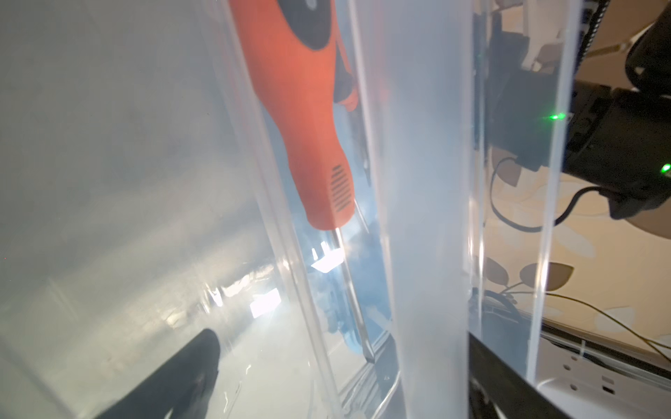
Q1. Report the depth value at point (89, 273). Answer in a sentence.
A1. It's about 11.6 cm away.

Q2. Which one is less deep in the scene, point (567, 121) or point (67, 28)? Answer in a sentence.
A2. Pretty sure it's point (67, 28).

Q3. is point (88, 103) further away than 20 cm from cam
(Y/N)
A3. N.

Q4. what is distance between point (261, 270) and point (260, 400)
Tell me briefly.
A4. Roughly 10.6 cm in a straight line.

Q5. Has point (528, 385) got more than 4.6 cm of space between it and the camera? (Y/N)
A5. Y.

Q6. For the log: distance between point (528, 385) and point (89, 273)? Tell me briefly.
A6. About 18.4 cm.

Q7. How far is point (88, 103) to point (67, 28)? Tell me briefly.
A7. Somewhere around 2.9 cm.

Q8. distance camera point (260, 400)
Answer in a sentence.
A8. I'd say 19.6 cm.

